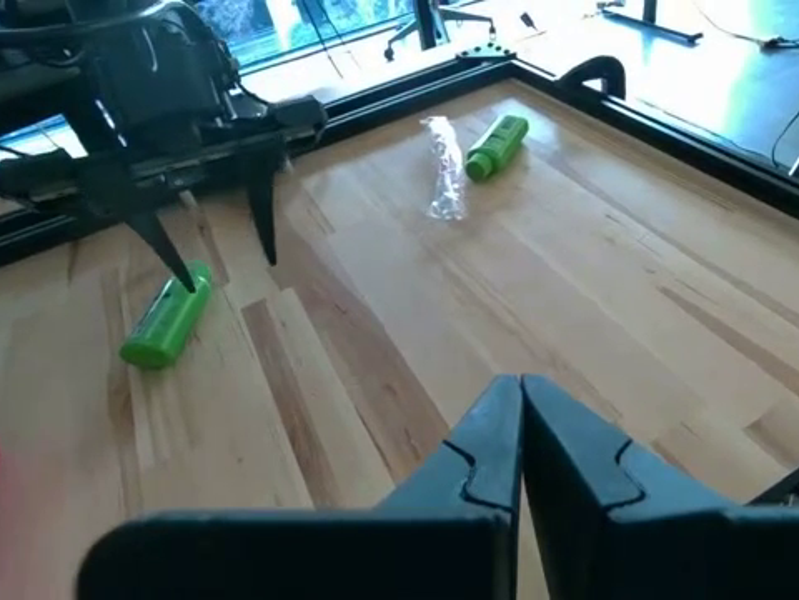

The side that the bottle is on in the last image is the left.
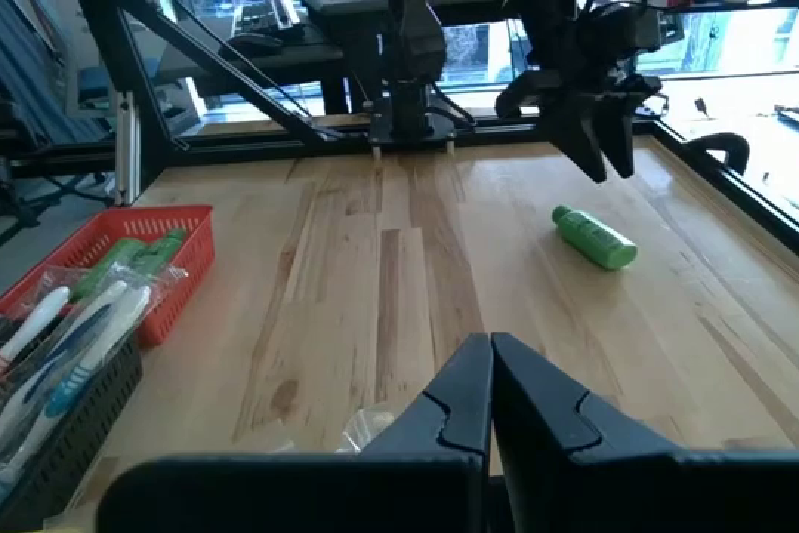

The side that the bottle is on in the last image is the right.
